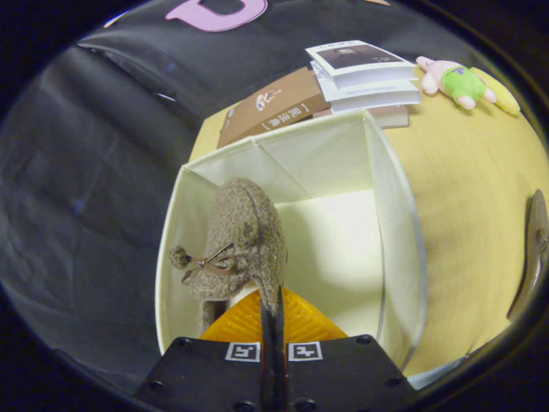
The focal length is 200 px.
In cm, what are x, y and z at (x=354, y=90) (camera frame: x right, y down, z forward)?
(12.8, -21.5, 24.4)

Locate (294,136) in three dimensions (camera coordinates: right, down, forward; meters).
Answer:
(0.017, -0.067, 0.155)

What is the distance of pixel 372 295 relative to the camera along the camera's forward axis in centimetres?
19.3

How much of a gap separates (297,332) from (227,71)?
847 mm

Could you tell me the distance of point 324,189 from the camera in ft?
0.79

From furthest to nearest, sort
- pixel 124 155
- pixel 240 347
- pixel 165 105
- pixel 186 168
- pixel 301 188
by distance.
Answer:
1. pixel 165 105
2. pixel 124 155
3. pixel 301 188
4. pixel 186 168
5. pixel 240 347

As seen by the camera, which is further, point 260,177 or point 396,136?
point 396,136

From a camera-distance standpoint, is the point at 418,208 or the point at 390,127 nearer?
the point at 418,208

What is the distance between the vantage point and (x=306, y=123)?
139mm

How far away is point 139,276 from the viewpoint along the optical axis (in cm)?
47.8

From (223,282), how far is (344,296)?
0.17 metres

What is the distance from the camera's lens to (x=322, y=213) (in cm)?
25.6

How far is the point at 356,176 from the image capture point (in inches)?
7.99

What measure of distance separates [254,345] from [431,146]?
35.9cm

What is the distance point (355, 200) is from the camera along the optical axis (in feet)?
0.77

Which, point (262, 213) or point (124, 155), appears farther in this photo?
point (124, 155)

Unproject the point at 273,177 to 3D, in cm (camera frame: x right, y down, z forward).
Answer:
(-0.1, -3.8, 22.3)

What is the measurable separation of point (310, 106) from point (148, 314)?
79.2 cm

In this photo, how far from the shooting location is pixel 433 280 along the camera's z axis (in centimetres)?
16.6

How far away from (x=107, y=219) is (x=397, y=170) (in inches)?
26.38

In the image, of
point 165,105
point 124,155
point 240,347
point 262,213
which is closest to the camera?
point 240,347

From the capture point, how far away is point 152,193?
57.7cm

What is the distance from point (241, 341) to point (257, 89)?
2.751ft
